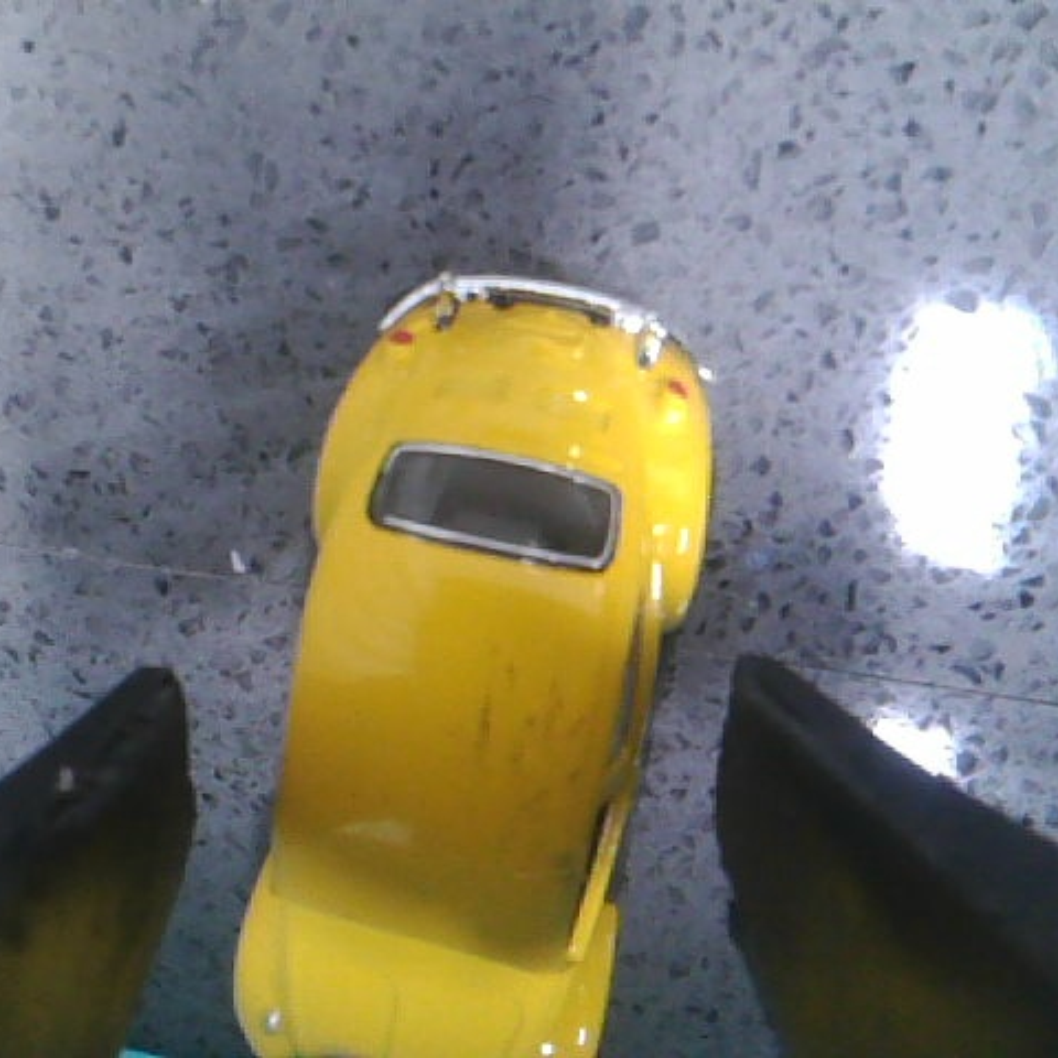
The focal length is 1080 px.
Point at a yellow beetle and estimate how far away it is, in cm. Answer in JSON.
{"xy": [514, 483], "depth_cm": 10.5}
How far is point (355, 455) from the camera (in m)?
0.116
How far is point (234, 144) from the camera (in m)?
0.141
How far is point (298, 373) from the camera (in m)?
0.144
